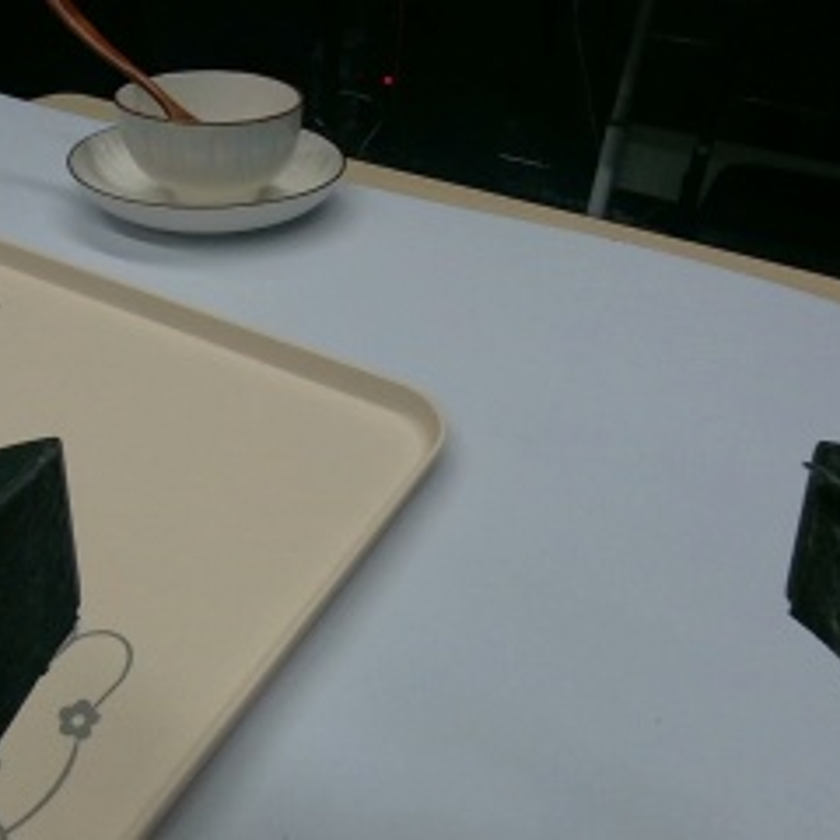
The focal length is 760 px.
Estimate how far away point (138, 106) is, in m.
0.48
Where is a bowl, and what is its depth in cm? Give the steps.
Position in the image: (211, 159)
Endpoints: (120, 136), (299, 136)
Apparent size = 299 - 120 = 179 px
Real size ≈ 10.6 cm
Distance from the camera = focal length × real size / apparent size = 760 × 10.6 / 179 = 45.0 cm
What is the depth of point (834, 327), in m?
0.43
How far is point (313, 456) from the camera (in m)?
0.31
